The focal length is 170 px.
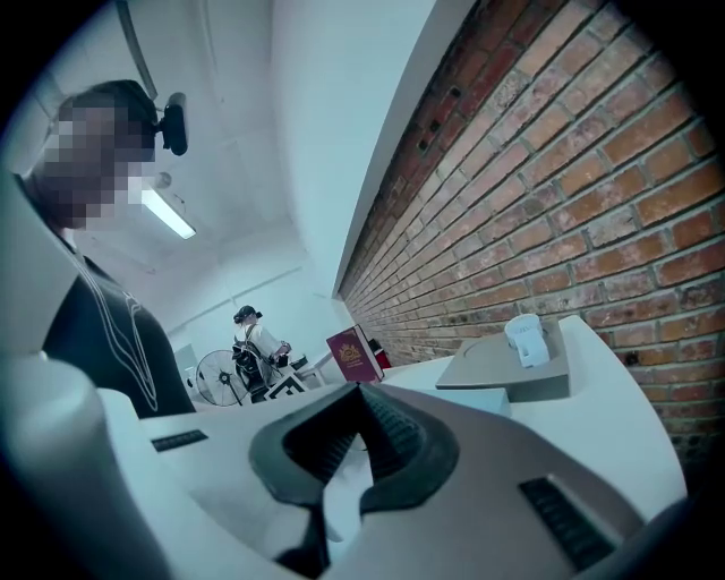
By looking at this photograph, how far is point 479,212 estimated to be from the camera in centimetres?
39.4

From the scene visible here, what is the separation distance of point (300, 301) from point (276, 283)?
47.7 cm

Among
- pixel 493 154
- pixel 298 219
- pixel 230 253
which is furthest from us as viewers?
pixel 230 253

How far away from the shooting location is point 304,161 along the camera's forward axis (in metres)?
1.027

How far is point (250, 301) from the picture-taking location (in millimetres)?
2319

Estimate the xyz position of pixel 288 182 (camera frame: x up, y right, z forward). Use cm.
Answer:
(131.9, -91.8, 179.7)

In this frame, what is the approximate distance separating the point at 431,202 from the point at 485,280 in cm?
31.4

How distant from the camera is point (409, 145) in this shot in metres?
0.475

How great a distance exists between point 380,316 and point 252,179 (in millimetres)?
2255

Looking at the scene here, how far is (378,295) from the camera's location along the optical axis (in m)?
1.266

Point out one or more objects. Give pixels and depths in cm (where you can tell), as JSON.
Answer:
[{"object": "grey box", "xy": [495, 372], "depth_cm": 23.4}, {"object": "little white fan", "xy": [527, 339]}]

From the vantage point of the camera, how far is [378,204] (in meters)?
0.792

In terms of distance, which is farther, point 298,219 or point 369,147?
point 298,219

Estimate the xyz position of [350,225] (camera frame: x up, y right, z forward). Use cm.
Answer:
(33.7, -6.7, 85.8)

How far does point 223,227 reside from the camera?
6.976ft

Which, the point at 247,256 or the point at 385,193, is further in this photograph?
the point at 247,256

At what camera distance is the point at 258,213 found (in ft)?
7.553

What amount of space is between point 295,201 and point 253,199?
2.543 feet
